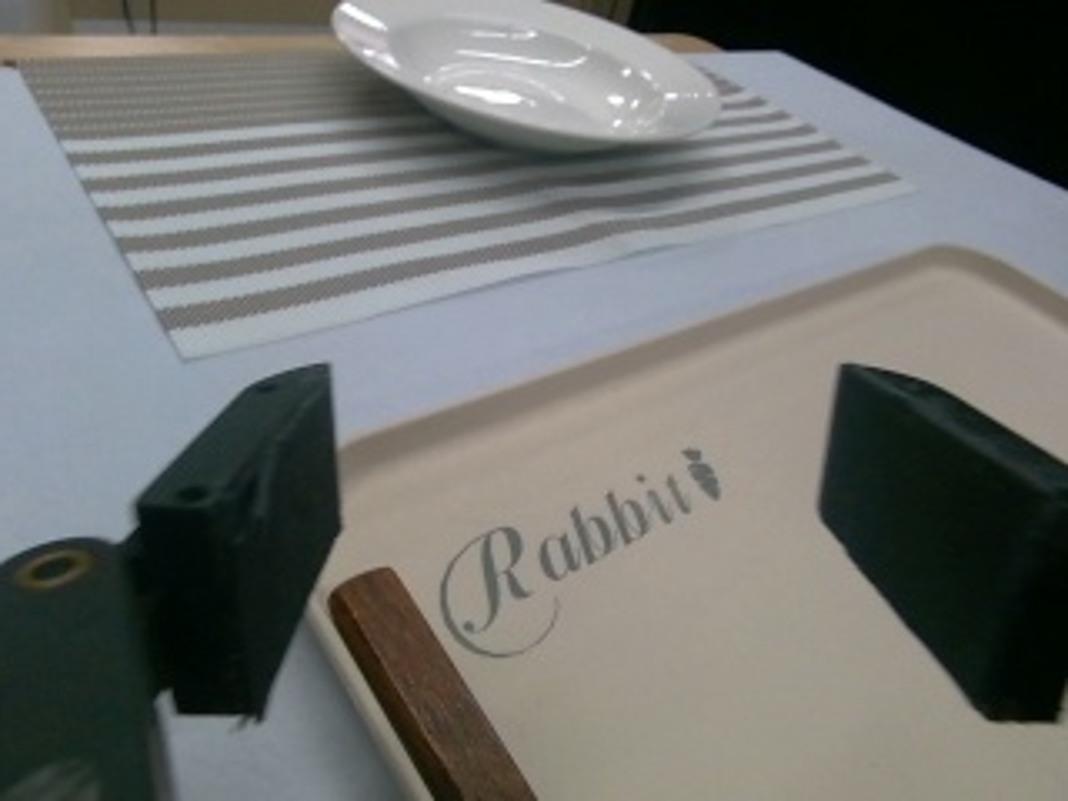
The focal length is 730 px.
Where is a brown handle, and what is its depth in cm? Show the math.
Pixel: (425, 685)
Edges: (392, 720), (460, 677)
Apparent size = sqrt((460 - 392)**2 + (720 - 677)**2) = 80 px
Physical size ~ 1.5 cm
Distance from the camera = focal length * physical size / apparent size = 730 * 1.5 / 80 = 13.7 cm
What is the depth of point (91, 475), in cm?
18.0
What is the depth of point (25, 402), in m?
0.193
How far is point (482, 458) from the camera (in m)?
0.206
